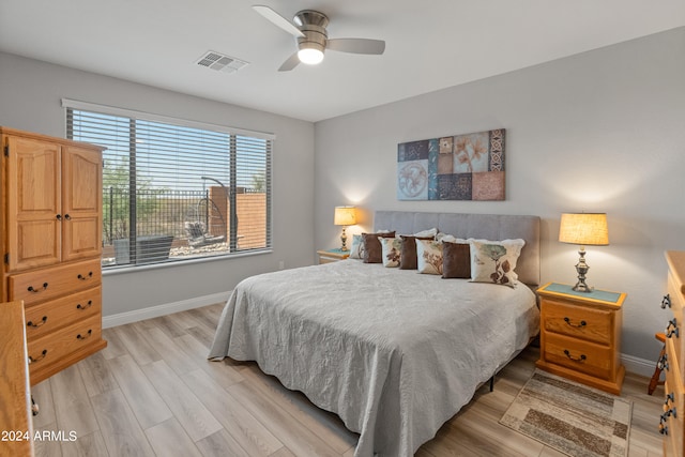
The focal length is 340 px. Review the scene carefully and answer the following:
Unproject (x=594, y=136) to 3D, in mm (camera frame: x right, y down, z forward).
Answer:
(2129, -778, 2836)

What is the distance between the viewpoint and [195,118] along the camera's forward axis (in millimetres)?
4121

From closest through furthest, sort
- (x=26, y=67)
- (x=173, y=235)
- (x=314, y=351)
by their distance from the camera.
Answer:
1. (x=314, y=351)
2. (x=26, y=67)
3. (x=173, y=235)

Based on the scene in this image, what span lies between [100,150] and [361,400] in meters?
3.05

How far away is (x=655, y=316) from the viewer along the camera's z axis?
2621 mm

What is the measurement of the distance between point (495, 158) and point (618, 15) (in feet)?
4.51

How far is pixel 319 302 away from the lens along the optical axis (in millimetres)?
2342

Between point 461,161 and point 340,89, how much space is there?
158 cm

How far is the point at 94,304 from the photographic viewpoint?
3012mm

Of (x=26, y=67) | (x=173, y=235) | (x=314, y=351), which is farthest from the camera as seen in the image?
(x=173, y=235)

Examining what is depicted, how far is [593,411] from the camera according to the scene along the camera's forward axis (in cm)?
219

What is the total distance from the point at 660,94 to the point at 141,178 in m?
4.86

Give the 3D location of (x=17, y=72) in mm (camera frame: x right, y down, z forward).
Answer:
(-2880, -1386, 2977)

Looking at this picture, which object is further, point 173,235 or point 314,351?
point 173,235

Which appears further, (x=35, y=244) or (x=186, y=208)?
(x=186, y=208)

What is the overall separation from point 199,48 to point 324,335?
8.40 ft

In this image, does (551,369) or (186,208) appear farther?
(186,208)

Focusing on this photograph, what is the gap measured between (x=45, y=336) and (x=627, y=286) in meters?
4.59

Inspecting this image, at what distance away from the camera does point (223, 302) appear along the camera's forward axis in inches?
178

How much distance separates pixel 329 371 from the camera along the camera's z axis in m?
2.05

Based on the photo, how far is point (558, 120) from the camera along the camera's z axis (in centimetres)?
302

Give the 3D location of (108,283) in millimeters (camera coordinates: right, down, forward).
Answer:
(-2481, 579, 3561)

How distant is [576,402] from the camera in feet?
7.50
